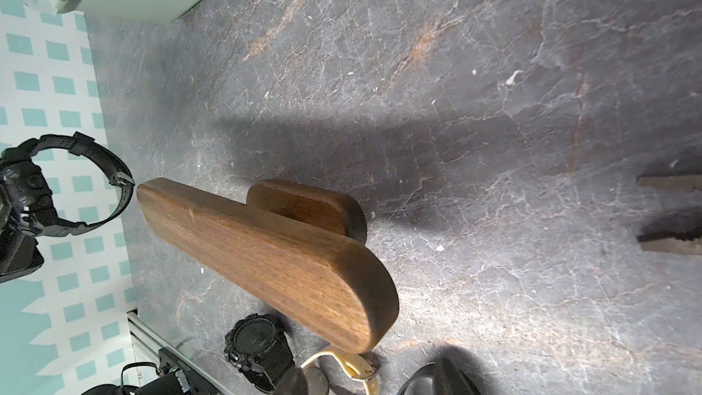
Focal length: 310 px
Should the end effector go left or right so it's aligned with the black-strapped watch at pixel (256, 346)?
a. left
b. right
a.
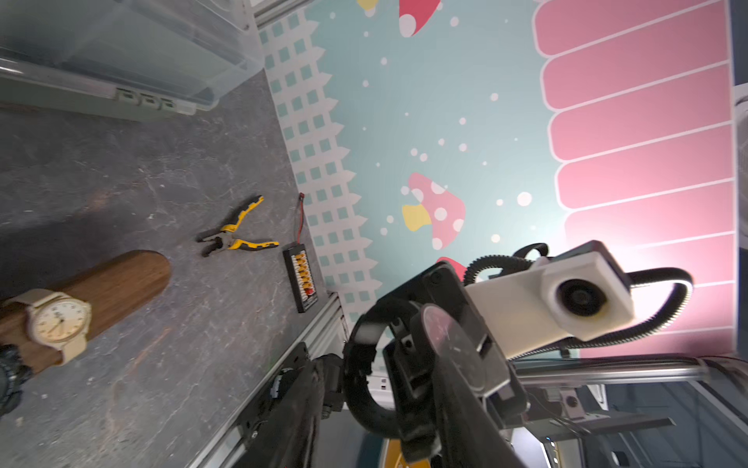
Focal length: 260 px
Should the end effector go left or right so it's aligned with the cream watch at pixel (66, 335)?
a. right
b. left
b.
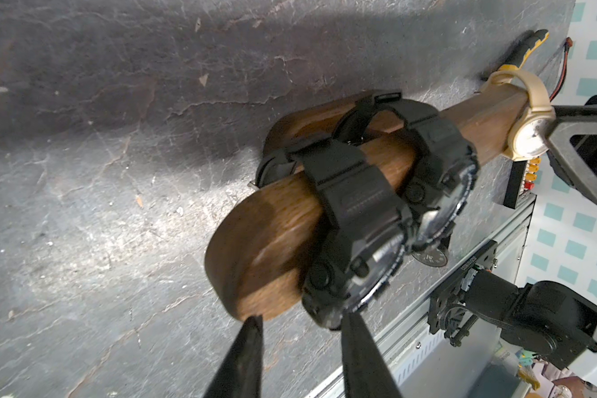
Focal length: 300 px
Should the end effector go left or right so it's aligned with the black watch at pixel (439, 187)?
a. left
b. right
b.
